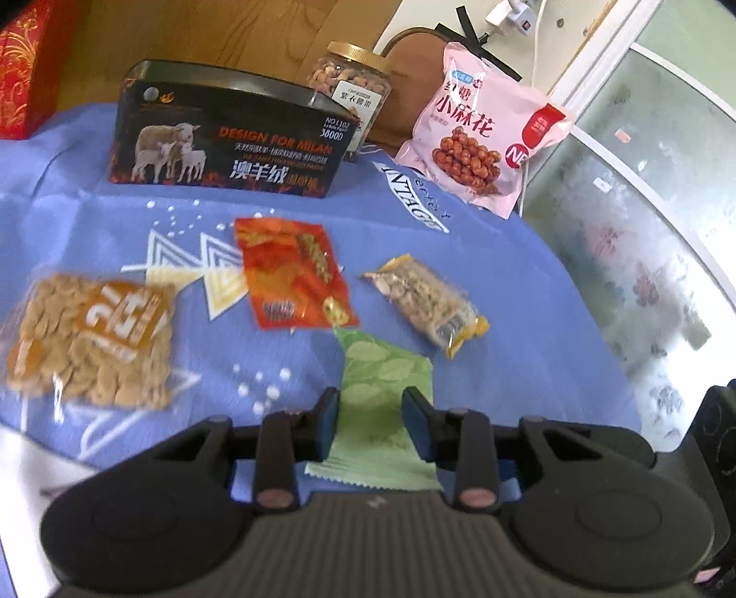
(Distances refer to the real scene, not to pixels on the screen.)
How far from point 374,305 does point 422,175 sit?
0.373 meters

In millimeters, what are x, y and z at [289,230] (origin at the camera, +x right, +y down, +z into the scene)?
(-61, -60, 229)

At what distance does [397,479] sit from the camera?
0.478 ft

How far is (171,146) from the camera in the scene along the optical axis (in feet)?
0.649

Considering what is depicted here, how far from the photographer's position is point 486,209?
1.766 feet

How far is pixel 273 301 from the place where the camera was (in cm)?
19.1

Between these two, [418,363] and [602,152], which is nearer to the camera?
[418,363]

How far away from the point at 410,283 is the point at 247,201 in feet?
0.484

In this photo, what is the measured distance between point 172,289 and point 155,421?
0.075 m

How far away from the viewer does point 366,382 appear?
168 millimetres

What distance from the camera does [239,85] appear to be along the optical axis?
278 millimetres

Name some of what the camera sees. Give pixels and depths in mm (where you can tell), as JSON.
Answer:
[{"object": "clear nut packet", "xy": [427, 301]}, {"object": "black open tin box", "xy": [226, 151], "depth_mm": 227}, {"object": "green leaf-print snack packet", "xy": [384, 381], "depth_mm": 171}, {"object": "nut jar", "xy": [351, 88], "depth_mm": 347}, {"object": "orange-red packet", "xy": [292, 281], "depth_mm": 203}, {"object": "pink snack bag", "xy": [483, 134], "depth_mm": 450}]

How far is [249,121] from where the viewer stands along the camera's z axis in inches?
8.53

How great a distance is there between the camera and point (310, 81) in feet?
1.207

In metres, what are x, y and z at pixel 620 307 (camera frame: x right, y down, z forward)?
(0.462, -0.016, 0.528)

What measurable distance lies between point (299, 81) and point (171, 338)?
0.428 meters

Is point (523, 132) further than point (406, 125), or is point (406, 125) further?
point (406, 125)

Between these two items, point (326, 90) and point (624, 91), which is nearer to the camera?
point (326, 90)
